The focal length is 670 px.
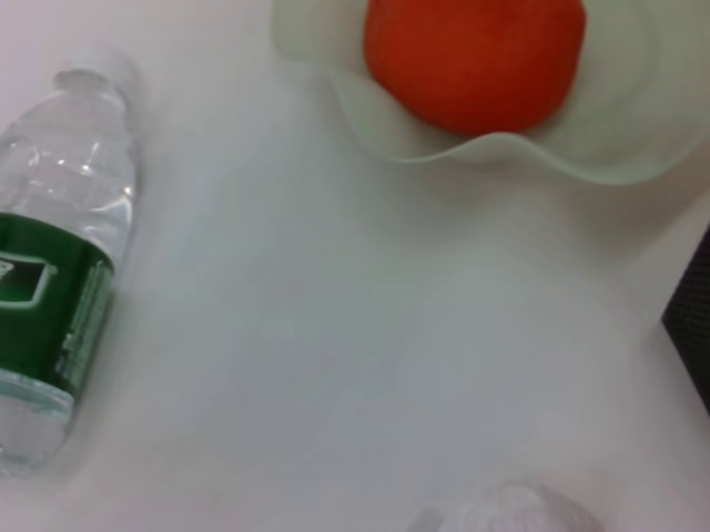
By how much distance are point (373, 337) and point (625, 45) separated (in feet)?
0.55

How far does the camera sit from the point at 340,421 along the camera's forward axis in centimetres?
24.0

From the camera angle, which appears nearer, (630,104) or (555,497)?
(555,497)

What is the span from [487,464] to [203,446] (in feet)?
0.33

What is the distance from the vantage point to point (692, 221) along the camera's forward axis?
25.1 centimetres

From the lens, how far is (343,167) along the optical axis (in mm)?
295

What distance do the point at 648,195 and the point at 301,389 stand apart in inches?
5.94

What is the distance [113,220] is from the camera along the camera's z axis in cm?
28.5

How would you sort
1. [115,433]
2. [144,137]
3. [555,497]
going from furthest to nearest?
[144,137] > [115,433] > [555,497]

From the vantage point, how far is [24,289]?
0.23 m

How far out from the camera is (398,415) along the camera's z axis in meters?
0.24

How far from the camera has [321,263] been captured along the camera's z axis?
0.898ft

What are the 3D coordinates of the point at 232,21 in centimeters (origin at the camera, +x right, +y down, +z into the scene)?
(-6.8, -12.9, 35.4)

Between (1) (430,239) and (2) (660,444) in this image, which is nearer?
(2) (660,444)

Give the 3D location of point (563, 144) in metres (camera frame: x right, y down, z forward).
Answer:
(0.081, -0.050, 0.274)

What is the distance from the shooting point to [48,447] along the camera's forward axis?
0.25 meters

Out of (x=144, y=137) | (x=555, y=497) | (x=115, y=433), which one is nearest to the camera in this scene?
(x=555, y=497)

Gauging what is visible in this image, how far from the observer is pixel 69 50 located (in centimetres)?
36.7

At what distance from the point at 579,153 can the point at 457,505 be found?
145mm

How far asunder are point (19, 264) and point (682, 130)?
0.25 m

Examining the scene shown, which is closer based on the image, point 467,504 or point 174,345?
point 467,504

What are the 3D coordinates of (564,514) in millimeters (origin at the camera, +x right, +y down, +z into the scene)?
(63, 77, 211)

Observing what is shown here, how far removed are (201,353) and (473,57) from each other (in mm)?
152
